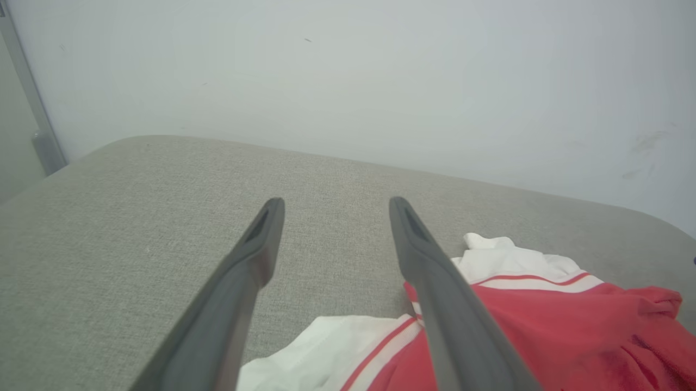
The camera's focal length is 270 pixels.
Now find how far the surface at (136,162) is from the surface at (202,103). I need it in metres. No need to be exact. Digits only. 0.27
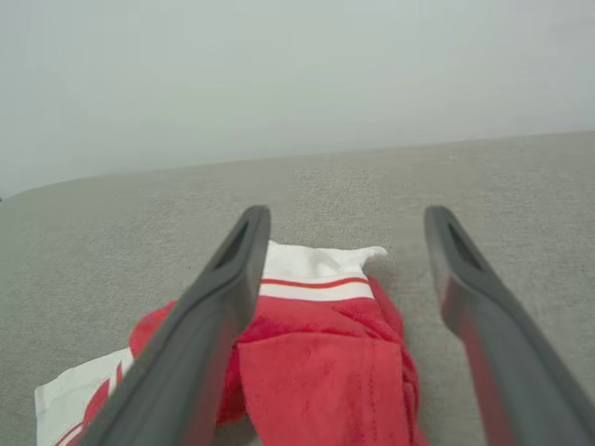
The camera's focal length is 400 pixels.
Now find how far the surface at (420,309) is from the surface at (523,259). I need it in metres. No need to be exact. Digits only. 0.08
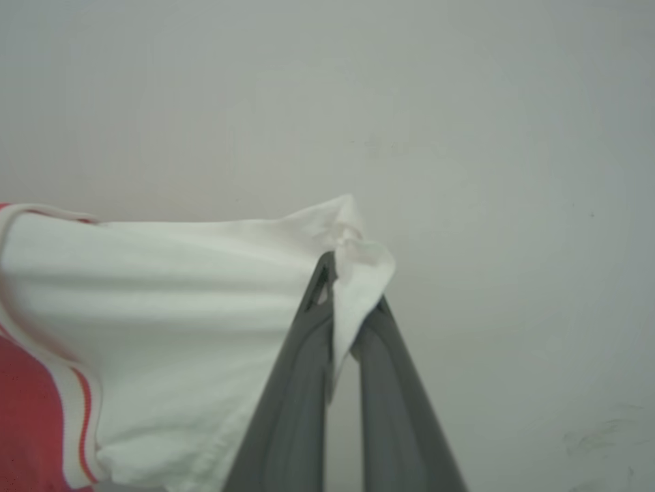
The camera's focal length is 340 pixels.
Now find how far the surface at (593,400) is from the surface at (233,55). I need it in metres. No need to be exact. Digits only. 0.51
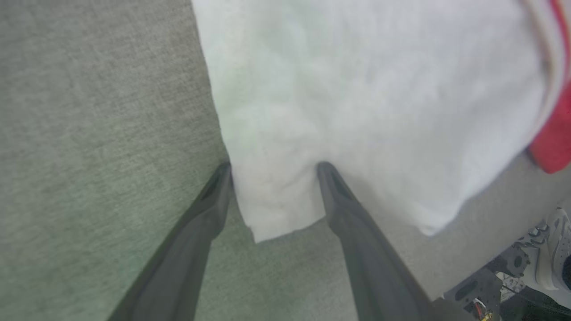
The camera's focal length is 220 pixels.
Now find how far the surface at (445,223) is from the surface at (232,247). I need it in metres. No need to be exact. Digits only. 0.13
